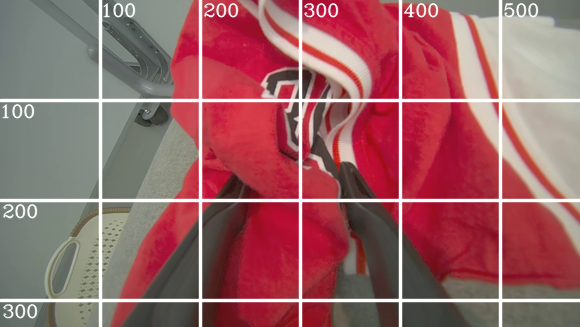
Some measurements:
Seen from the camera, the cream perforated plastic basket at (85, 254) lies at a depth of 0.447 metres.
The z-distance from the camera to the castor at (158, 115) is 0.664 metres.
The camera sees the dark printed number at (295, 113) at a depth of 0.099 metres.
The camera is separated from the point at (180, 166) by 0.157 metres.
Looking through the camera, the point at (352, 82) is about 0.090 metres away.
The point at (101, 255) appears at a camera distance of 0.471 metres.
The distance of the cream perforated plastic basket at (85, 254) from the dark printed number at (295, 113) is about 0.599 metres.
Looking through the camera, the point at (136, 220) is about 0.156 metres away.
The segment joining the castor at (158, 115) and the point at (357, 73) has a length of 0.718 metres.
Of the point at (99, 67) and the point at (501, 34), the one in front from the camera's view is the point at (501, 34).
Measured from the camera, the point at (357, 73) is 0.090 metres away.
